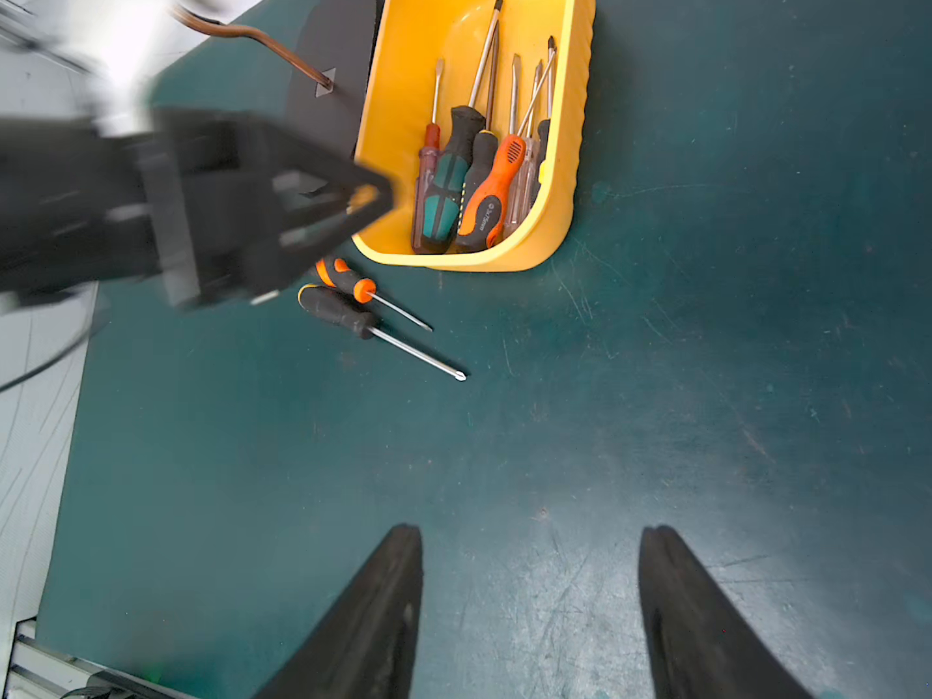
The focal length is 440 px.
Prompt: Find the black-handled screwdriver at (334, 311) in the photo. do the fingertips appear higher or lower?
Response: lower

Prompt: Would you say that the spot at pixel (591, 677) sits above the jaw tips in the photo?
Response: no

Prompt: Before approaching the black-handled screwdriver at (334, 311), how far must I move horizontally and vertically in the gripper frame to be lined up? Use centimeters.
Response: 15 left and 8 down

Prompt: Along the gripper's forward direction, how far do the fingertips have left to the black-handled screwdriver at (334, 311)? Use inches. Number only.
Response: 11

